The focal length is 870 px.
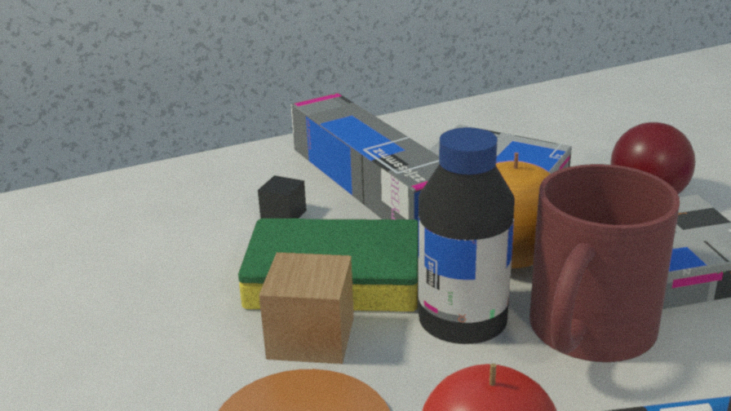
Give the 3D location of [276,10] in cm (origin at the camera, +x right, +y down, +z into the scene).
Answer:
(-8.9, -19.4, 86.6)

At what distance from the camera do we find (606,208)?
497 millimetres

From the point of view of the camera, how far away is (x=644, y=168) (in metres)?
0.586

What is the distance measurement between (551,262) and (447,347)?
0.076m

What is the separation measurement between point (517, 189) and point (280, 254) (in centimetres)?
14.5

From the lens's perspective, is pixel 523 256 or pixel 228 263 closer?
pixel 523 256

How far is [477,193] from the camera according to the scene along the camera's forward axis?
1.460ft

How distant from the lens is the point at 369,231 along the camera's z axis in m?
0.544

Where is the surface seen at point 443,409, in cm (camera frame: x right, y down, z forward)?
(3.3, 8.5, 36.4)

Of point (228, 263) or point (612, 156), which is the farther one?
point (612, 156)

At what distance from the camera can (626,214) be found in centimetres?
49.2

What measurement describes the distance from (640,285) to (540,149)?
205mm

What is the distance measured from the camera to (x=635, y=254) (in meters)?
0.433

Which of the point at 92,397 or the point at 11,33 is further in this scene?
the point at 11,33

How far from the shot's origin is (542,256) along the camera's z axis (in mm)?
463

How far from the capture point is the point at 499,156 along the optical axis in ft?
2.043

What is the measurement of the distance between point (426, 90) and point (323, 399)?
1.950 ft
